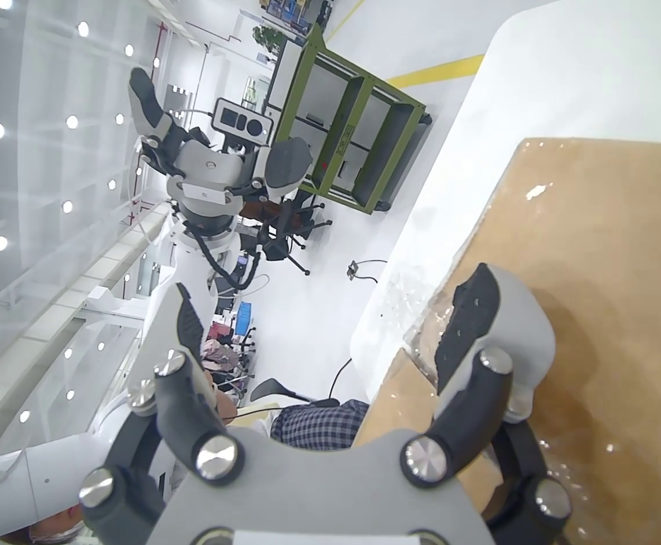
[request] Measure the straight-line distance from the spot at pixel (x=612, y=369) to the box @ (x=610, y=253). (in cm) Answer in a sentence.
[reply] The segment joining the spot at pixel (x=612, y=369) and the box @ (x=610, y=253) has a length of 3.4 cm.
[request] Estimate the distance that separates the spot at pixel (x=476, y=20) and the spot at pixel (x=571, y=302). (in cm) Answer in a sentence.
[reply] distance from the spot at pixel (x=476, y=20) to the spot at pixel (x=571, y=302) is roughly 193.6 cm
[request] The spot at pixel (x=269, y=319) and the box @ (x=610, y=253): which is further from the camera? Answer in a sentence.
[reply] Between the box @ (x=610, y=253) and the spot at pixel (x=269, y=319), the one that lies farther from the camera is the spot at pixel (x=269, y=319).
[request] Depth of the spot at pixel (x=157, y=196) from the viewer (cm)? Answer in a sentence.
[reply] The camera sees the spot at pixel (x=157, y=196) at a depth of 606.3 cm.
